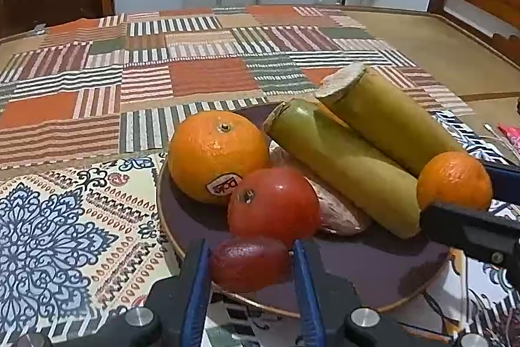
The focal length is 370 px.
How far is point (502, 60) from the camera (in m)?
1.147
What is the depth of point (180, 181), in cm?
21.0
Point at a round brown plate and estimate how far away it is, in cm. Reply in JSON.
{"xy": [387, 270], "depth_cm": 19.1}
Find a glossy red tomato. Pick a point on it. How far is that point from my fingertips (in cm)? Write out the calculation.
Where the fingertips would meet: at (254, 251), depth ≈ 13.1 cm
Glossy red tomato: at (275, 202), depth ≈ 17.5 cm
Forward = object depth - fingertip depth = 17.5 - 13.1 = 4.4 cm
Right of the fingertips ≈ 1.0 cm
Down from the fingertips ≈ -1.2 cm
Total distance = sqrt(forward^2 + right^2 + down^2) = sqrt(4.4^2 + 1.0^2 + (-1.2)^2) = 4.7 cm
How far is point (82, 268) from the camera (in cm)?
19.5
